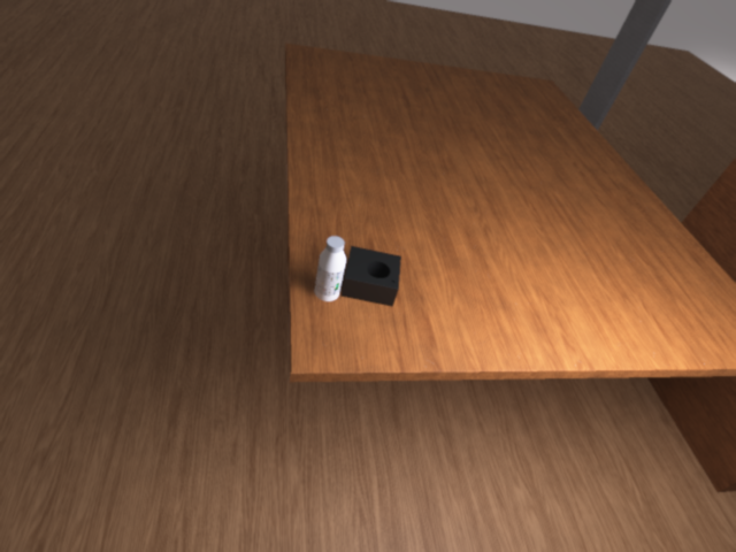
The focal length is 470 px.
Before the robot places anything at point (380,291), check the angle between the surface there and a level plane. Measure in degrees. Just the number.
88
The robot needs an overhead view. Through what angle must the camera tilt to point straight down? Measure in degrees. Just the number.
46
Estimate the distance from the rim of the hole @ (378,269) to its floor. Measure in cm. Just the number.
3.6
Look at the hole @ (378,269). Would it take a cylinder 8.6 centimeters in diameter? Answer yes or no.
No.
